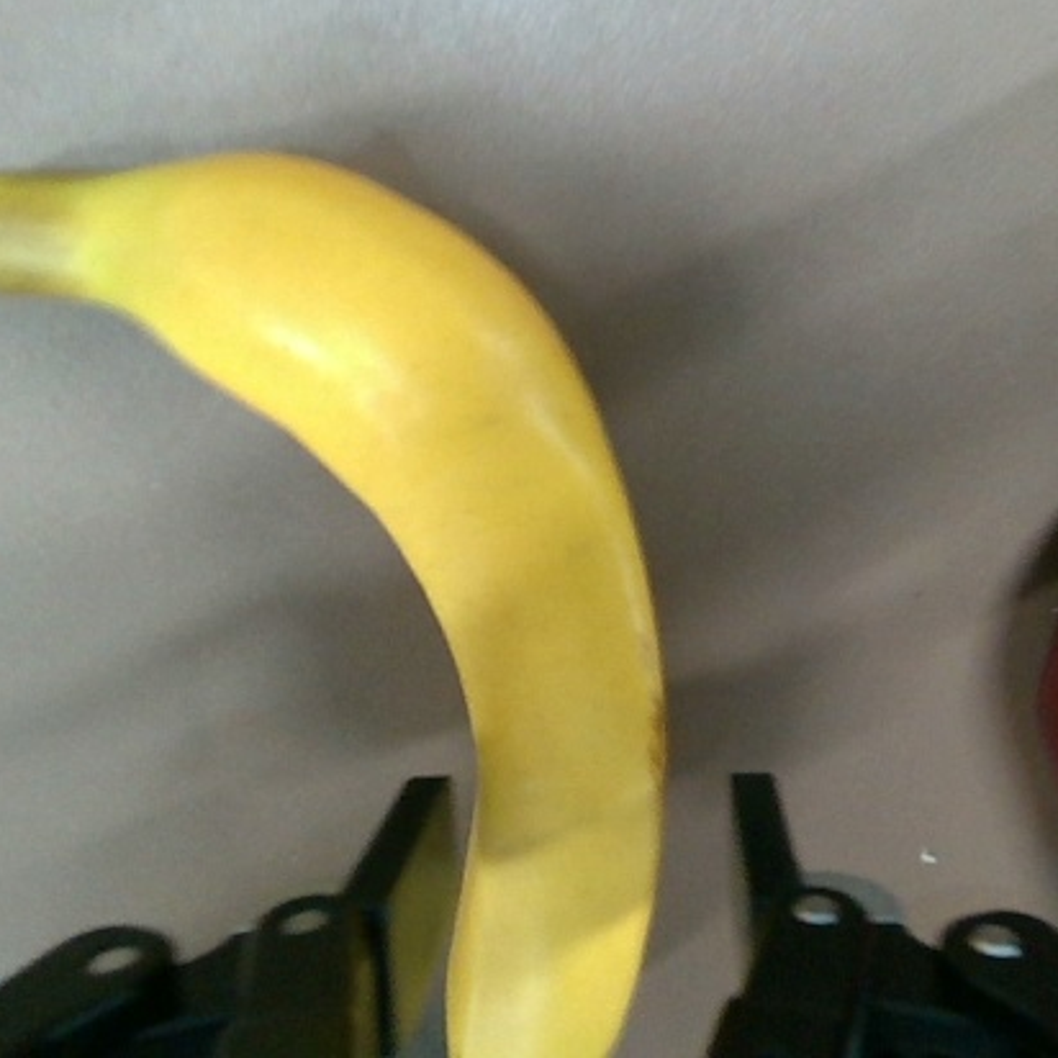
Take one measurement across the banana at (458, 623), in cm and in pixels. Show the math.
Actual span ≈ 14.2 cm
Edges: (156, 165), (650, 913)
Span in pixels = sqrt((650 - 156)^2 + (913 - 165)^2) = 896 px
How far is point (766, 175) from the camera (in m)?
0.17
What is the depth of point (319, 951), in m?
0.11
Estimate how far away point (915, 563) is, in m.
0.20
